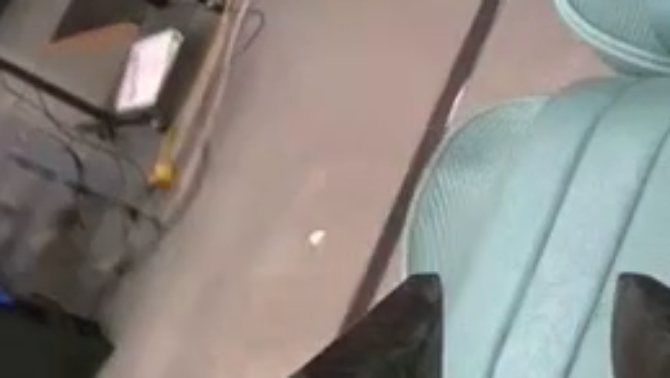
Operator: How far away does the spot at pixel [120, 275] sit from the point where this was shot (centimetres)? A rough figure will do. Write numbers in words.
Robot: three hundred centimetres
Operator: How far away does the spot at pixel [648, 99] sit from the point where this was shot (centimetres)? A rough figure will do. Write numbers in words.
Robot: sixteen centimetres
Operator: How far away does the spot at pixel [412, 32] sit from the point where this was shot (centimetres)? A rough figure will do. Write numbers in words.
Robot: two hundred thirty-one centimetres
Operator: How far away does the spot at pixel [249, 89] sit from the point where this was shot (centimetres)? A rough figure will do. Write numbers in words.
Robot: two hundred ninety-two centimetres
Operator: How far away does the spot at pixel [335, 278] sit from the point where this was shot (centimetres)? A rough figure will do. Write numbers in words.
Robot: two hundred ten centimetres
Operator: How far away does the spot at pixel [9, 247] sit from the point where this was shot (centimetres)? A rough figure will do. Write numbers in words.
Robot: three hundred twelve centimetres
Operator: distance from camera to the spot at pixel [314, 327] (centimetres)? A rough figure will do. Write numbers in words.
Robot: two hundred eight centimetres
Operator: Estimate the real-world distance between the spot at pixel [314, 327] and the spot at pixel [412, 32]. Give it in centimetres. A rough figure will do. Write numbers in words.
Robot: eighty-four centimetres
